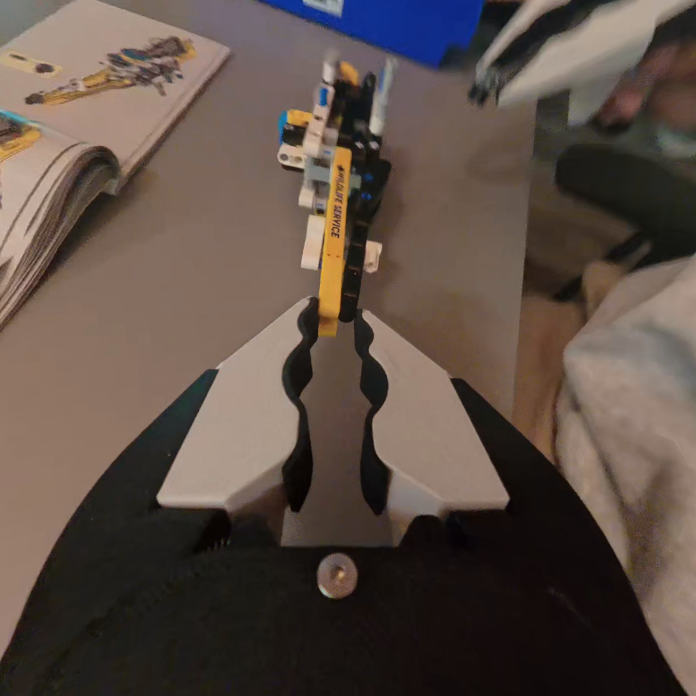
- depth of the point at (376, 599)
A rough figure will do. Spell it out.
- Five centimetres.
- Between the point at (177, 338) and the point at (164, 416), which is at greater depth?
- The point at (177, 338).
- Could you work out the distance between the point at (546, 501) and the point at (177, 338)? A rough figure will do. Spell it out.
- Seventeen centimetres.
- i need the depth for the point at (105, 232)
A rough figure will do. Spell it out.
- Nineteen centimetres.
